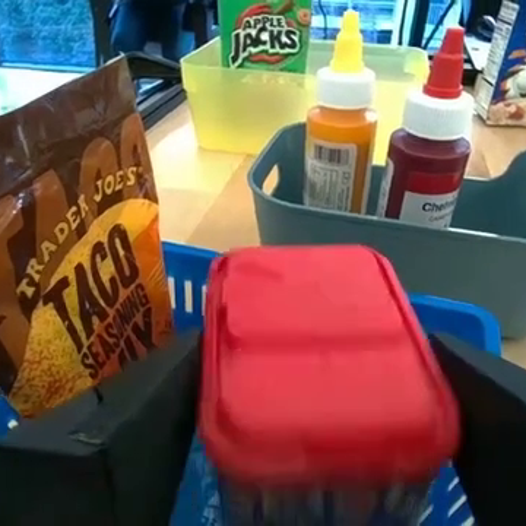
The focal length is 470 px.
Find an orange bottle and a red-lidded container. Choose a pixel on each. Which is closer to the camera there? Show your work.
Orange bottle: pixel (342, 132), depth: about 22.3 cm
Red-lidded container: pixel (326, 377), depth: about 8.2 cm
Comparison: 8.2 < 22.3
Closer to the camera: red-lidded container
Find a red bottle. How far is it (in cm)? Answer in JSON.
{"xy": [431, 139], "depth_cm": 19.4}
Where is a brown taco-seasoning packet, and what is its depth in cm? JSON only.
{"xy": [46, 279], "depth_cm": 10.1}
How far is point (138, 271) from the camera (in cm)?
13.5
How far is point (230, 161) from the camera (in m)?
0.37
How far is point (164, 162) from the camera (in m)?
0.37
